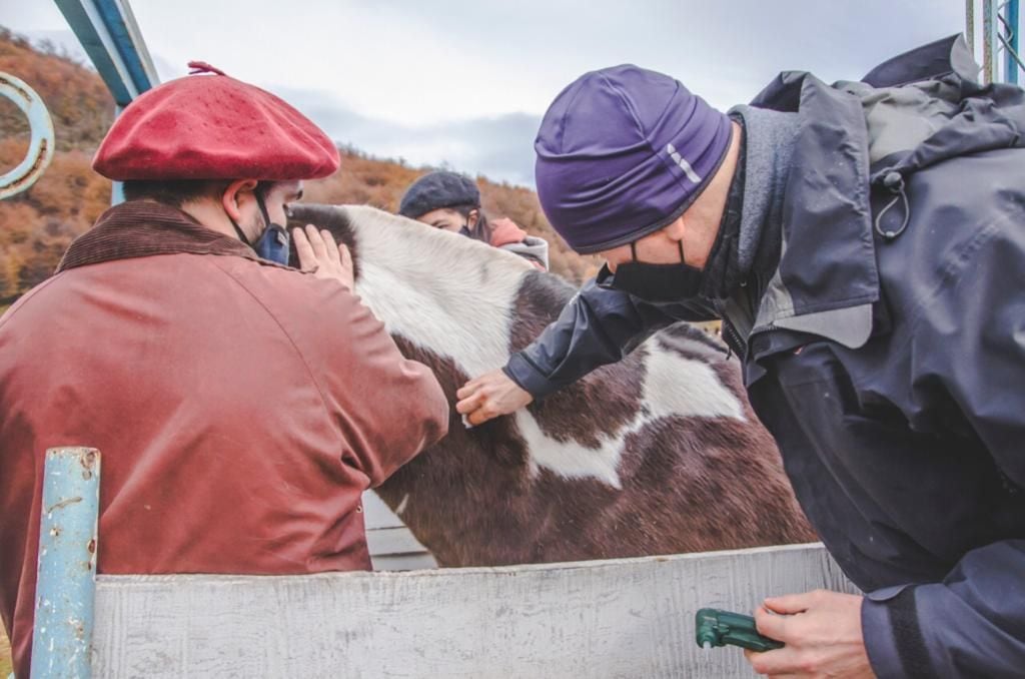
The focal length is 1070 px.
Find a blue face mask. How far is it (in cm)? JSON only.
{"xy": [267, 238], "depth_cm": 135.9}
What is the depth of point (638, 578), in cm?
112.0
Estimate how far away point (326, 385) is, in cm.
118.4
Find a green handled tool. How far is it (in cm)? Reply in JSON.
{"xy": [730, 631], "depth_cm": 107.5}
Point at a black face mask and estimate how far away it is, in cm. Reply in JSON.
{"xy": [658, 279], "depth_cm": 117.6}
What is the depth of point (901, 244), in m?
0.988
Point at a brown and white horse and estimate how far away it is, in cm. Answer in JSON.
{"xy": [567, 442], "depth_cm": 164.3}
